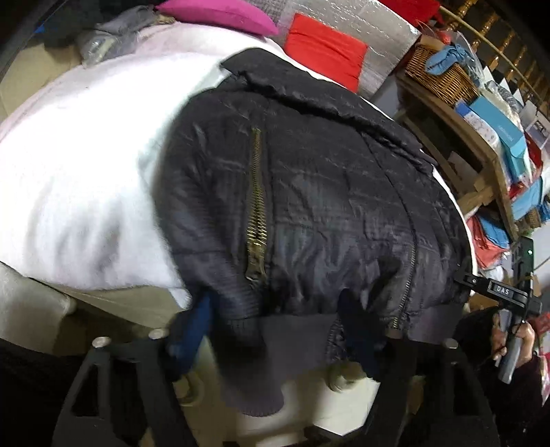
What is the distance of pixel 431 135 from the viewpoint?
847 millimetres

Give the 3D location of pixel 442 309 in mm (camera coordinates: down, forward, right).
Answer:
(119, 246, 275)

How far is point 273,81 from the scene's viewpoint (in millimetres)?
229

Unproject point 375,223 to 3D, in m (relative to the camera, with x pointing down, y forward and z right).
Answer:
(-0.012, 0.174, 0.091)

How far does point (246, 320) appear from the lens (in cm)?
12.4

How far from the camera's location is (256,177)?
0.154 meters

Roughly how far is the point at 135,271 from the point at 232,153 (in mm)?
117

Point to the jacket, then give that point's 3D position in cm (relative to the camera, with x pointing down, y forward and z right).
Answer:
(309, 206), at (-2.3, 15.8, 2.8)

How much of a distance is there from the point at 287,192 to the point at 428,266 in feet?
0.584

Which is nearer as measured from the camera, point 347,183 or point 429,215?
point 347,183

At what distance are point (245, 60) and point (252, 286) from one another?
0.339 m

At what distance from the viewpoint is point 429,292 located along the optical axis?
19.5 centimetres

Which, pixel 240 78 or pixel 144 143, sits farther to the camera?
pixel 240 78

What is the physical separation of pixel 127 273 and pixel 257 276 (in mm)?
99

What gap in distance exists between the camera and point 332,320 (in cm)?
18.0

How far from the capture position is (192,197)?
127 millimetres

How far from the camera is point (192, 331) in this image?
0.079m

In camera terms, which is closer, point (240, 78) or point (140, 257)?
point (140, 257)
